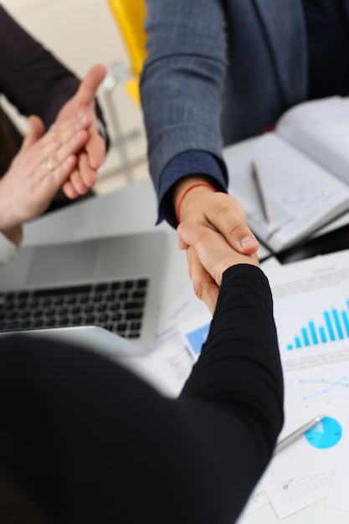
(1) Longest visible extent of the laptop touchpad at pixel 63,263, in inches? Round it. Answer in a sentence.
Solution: The longest side of the laptop touchpad at pixel 63,263 is approximately 4 inches.
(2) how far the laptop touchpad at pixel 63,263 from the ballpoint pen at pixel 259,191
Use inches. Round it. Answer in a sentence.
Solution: A straight line from the laptop touchpad at pixel 63,263 to the ballpoint pen at pixel 259,191 would be 13 inches long.
